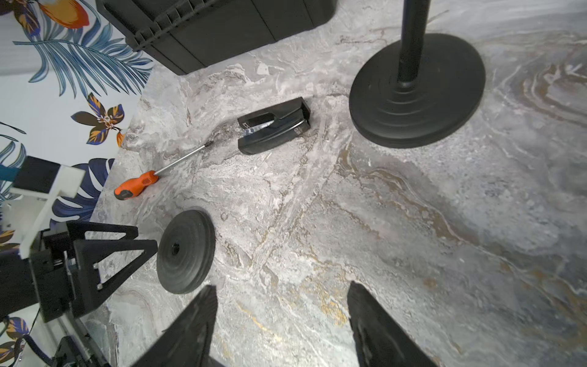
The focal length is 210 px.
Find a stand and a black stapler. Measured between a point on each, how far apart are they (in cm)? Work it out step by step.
Stand: at (416, 90), depth: about 19.4 cm
Black stapler: at (288, 115), depth: about 25.3 cm
Gap across the image: about 12.1 cm
Depth gap = 25.3 - 19.4 = 5.9 cm
Total distance = sqrt(gap across the image^2 + depth gap^2) = sqrt(12.1^2 + 5.9^2) = 13.5 cm
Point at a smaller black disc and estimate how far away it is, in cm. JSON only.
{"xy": [188, 240], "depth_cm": 29.0}
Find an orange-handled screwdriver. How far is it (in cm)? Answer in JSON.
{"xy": [129, 190], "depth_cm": 41.3}
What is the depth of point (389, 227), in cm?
18.7
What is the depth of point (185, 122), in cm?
43.1
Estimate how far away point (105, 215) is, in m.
0.487
